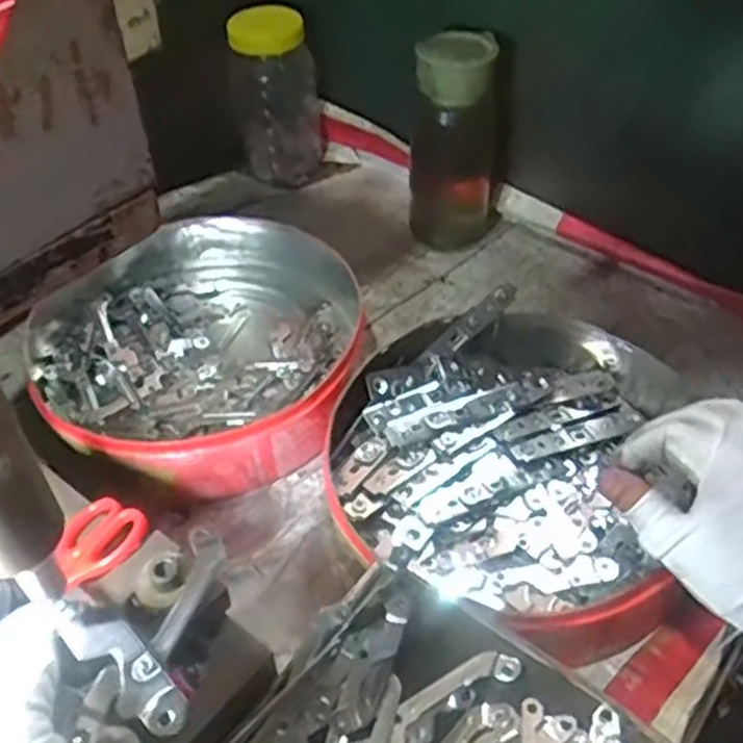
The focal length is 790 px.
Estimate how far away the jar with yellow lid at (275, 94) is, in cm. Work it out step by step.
Edge pixels: (262, 4), (287, 186)
Physical span: about 18.0 cm
Apparent span = sqrt((287 - 262)^2 + (186 - 4)^2) = 184 px
Distance = focal length * physical span / apparent span = 790 * 18.0 / 184 = 77.3 cm
